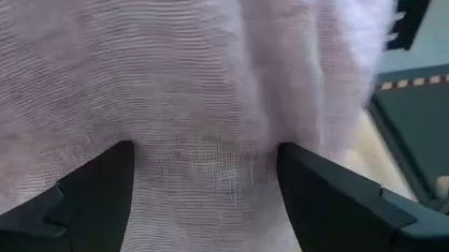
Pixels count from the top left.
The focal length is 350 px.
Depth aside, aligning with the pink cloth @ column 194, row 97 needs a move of 0.4 cm to the left and 1.9 cm up.
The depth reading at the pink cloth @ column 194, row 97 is 10.8 cm.
